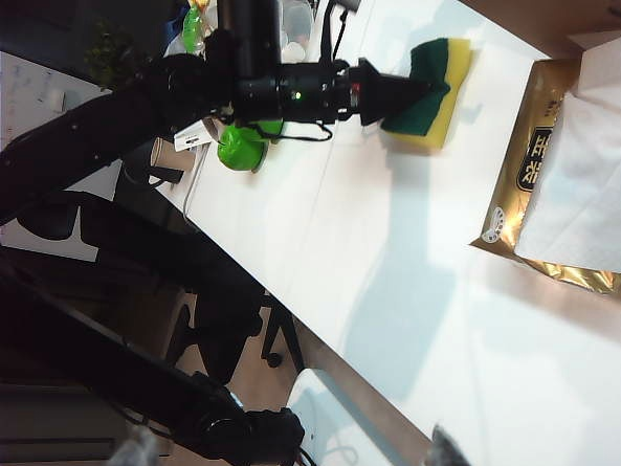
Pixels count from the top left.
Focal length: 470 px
Prompt: Within the frame, could more equal-width items be lined up side by side to the left of the sponge than to its right?
Response: yes

Prompt: If the photo were flipped horizontally, which side would the sponge be on, right or left?
Response: left

